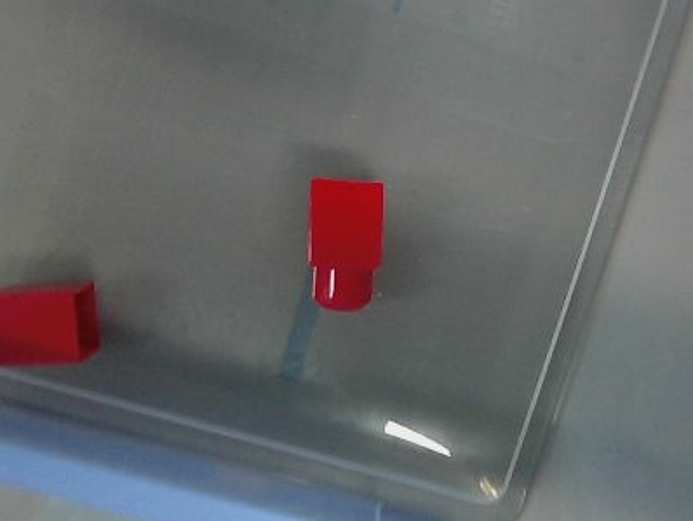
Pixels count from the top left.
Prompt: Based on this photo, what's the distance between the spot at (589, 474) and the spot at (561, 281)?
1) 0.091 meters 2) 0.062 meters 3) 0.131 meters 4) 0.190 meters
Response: 1)

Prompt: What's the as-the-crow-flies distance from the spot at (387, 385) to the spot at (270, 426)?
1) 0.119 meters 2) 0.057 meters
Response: 2)

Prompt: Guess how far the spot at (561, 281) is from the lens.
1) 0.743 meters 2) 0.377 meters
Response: 2)

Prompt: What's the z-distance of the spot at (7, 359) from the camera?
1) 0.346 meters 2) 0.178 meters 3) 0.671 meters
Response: 1)

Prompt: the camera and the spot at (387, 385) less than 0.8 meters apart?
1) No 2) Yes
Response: 2)

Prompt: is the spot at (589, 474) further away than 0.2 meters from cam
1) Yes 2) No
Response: 1)

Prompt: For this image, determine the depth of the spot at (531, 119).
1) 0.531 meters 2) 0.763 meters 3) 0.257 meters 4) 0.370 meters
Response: 4)

